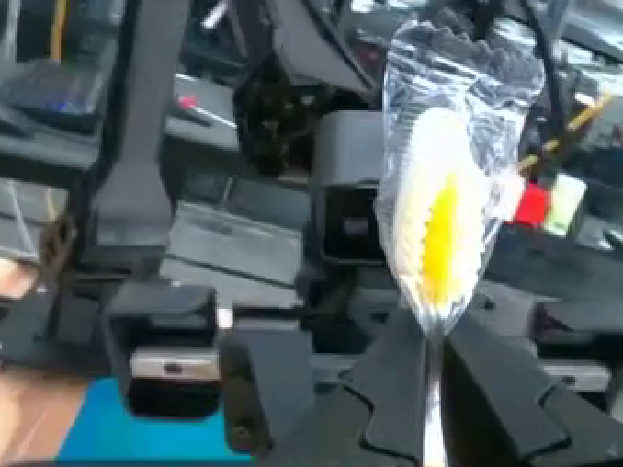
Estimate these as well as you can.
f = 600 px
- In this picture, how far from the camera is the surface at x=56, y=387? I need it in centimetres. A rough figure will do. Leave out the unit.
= 52
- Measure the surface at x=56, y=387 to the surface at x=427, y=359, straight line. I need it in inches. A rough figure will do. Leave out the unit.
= 20
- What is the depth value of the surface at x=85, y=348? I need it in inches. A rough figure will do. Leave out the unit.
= 21
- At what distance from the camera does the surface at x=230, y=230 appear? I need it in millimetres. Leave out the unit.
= 3604
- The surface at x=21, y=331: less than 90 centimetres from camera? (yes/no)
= yes
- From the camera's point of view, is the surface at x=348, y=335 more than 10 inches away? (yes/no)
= no
